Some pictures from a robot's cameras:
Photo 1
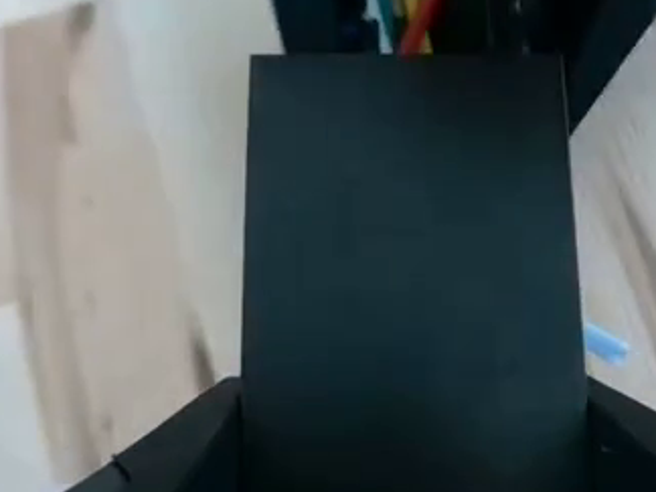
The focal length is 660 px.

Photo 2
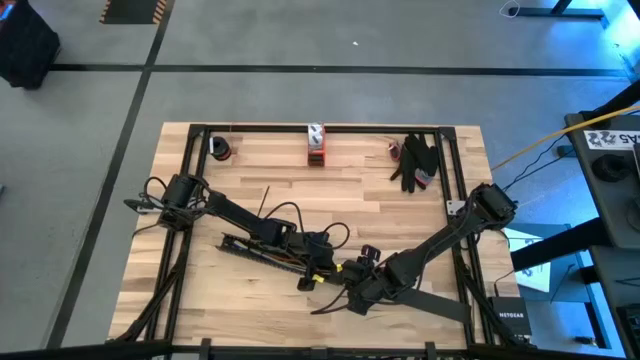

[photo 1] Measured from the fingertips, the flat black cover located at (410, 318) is 2.5cm away.
